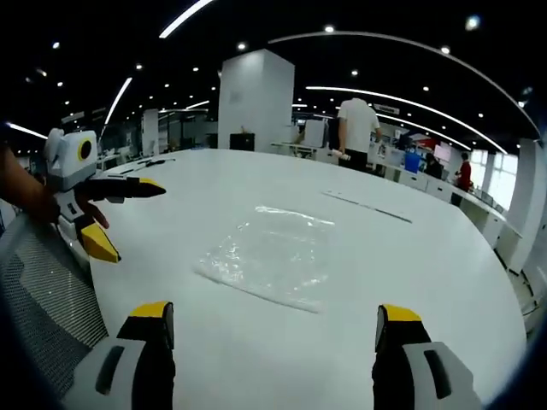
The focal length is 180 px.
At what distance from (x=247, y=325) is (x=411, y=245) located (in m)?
0.319

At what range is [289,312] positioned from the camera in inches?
6.68

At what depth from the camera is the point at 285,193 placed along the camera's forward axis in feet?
1.447

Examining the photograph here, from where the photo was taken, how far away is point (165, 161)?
748mm

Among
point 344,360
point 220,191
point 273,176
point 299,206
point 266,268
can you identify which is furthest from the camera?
point 273,176

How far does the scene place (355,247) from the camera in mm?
269

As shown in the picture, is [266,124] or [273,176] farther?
[266,124]

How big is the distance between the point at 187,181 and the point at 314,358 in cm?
52.9

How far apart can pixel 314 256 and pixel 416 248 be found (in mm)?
218

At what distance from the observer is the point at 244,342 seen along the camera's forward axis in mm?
135

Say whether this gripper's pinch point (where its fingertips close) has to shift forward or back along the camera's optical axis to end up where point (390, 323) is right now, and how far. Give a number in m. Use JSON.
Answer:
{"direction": "back", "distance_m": 0.062}

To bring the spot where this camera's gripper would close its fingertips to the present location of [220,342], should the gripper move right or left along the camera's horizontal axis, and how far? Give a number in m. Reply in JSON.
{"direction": "left", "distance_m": 0.061}

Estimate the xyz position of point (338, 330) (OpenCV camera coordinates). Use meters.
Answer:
(0.066, 0.118, 0.148)

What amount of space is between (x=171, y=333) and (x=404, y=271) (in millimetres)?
297

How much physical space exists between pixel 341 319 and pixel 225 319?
0.121 metres

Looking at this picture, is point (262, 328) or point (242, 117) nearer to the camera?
point (262, 328)

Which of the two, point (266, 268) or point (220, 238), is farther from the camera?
point (220, 238)

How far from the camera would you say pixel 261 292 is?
0.191 meters

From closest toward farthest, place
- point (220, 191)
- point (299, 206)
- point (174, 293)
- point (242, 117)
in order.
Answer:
point (174, 293), point (299, 206), point (220, 191), point (242, 117)

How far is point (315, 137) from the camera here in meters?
1.767

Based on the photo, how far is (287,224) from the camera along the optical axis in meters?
0.318

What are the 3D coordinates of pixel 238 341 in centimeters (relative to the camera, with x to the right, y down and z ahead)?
(-3.3, 11.9, 13.6)

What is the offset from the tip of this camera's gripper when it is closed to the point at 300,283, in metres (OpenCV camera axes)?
(0.020, 0.028, 0.078)

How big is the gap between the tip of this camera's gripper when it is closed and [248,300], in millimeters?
76

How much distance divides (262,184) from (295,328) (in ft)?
1.288

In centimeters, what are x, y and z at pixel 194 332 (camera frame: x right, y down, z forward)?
(-7.8, 11.6, 13.6)

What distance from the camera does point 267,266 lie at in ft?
0.750
